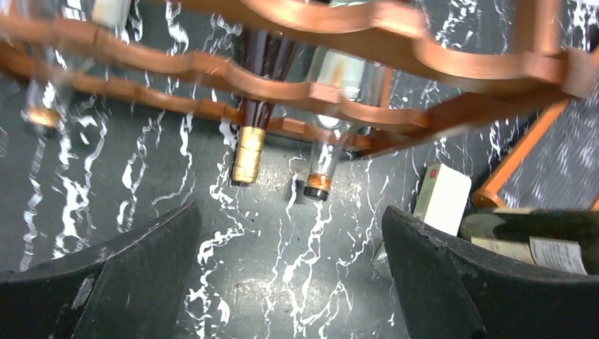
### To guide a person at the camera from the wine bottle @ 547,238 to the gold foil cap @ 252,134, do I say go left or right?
Left

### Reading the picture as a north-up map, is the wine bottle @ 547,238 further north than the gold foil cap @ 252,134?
No

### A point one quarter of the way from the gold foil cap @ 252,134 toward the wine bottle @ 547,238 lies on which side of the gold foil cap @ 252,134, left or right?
Right

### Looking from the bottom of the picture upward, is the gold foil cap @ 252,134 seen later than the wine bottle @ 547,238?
Yes

